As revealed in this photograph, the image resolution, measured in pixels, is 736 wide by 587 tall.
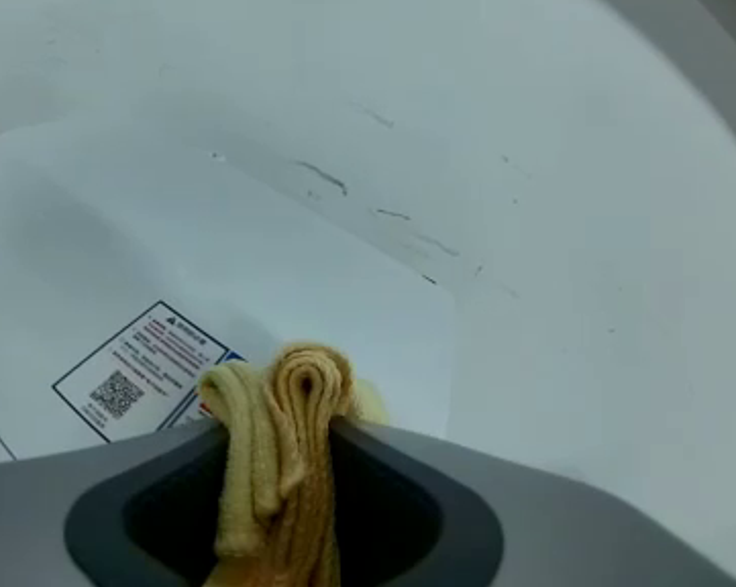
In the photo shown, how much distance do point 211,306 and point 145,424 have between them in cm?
7.0

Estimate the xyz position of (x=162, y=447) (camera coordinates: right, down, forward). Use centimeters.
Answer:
(-5.5, 4.5, 6.9)

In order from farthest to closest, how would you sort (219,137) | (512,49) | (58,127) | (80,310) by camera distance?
1. (219,137)
2. (512,49)
3. (58,127)
4. (80,310)

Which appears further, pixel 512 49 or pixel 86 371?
pixel 512 49

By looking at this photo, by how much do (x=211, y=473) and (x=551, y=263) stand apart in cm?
42.1

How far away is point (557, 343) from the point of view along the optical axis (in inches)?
17.02

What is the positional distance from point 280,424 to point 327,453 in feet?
0.062

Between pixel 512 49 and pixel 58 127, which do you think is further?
pixel 512 49

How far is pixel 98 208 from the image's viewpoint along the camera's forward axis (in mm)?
146

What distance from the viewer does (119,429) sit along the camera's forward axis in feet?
0.278

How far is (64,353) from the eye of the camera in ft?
0.284

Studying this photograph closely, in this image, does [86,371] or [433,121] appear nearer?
[86,371]

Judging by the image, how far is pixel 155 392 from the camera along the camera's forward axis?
0.102 meters

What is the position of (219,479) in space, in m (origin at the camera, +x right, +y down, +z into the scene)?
(-0.042, 0.058, 0.078)

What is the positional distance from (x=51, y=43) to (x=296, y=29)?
23.38 inches

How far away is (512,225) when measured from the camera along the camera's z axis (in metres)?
0.367

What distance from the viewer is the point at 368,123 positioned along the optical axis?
338mm

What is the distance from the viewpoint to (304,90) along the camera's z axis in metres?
0.327

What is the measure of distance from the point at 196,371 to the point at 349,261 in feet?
0.520

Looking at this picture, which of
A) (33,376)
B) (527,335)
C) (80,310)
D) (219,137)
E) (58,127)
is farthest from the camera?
(527,335)

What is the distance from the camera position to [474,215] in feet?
1.218

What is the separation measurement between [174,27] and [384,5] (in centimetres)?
30.5

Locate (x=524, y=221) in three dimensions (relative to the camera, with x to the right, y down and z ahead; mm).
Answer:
(191, -84, 362)
